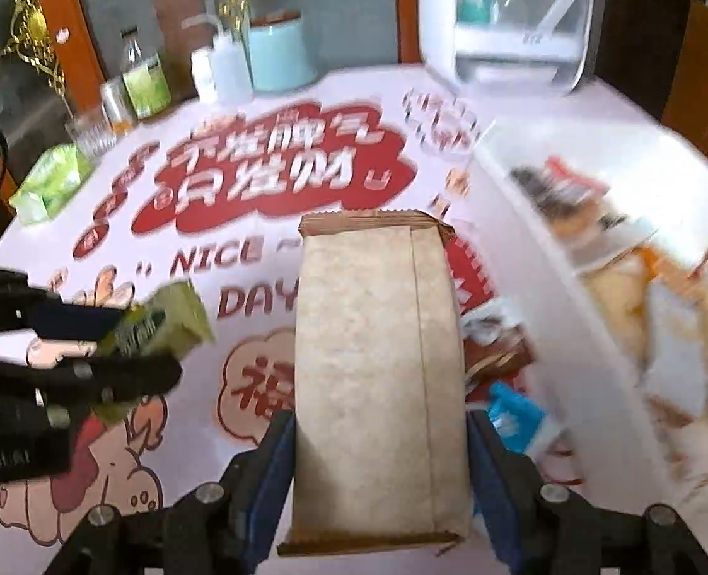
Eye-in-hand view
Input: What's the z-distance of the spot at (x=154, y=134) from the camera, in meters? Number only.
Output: 0.561
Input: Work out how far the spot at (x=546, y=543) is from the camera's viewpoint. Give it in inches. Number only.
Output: 2.2
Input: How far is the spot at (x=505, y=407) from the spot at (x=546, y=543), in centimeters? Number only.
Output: 14.9
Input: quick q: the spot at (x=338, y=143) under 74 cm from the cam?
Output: Yes
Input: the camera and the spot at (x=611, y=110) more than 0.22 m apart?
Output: Yes
